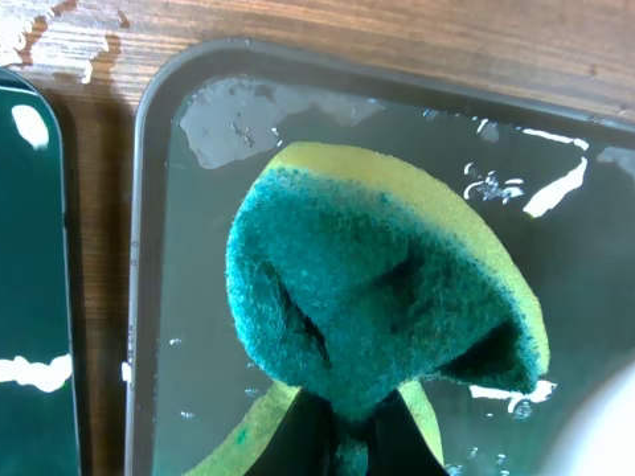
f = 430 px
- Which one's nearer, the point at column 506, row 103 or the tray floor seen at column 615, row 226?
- the point at column 506, row 103
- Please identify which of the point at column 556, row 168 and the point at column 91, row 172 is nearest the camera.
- the point at column 91, row 172
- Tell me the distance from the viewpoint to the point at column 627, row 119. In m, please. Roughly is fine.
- 0.26m
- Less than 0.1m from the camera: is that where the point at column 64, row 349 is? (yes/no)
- no
